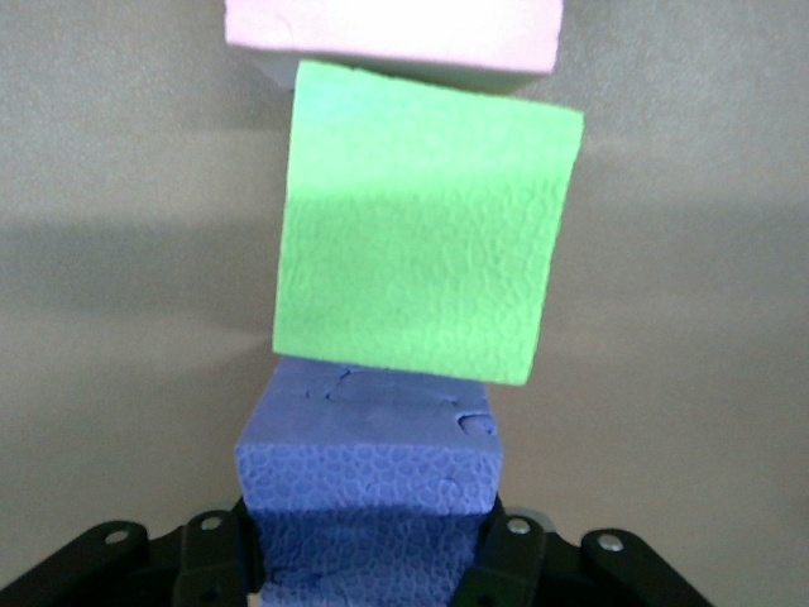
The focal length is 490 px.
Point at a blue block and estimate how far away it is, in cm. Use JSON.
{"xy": [369, 467], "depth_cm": 11.2}
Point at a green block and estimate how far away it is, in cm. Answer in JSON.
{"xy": [425, 190], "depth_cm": 10.0}
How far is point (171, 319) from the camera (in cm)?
16.4
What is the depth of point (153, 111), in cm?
14.5
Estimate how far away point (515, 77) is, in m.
0.097
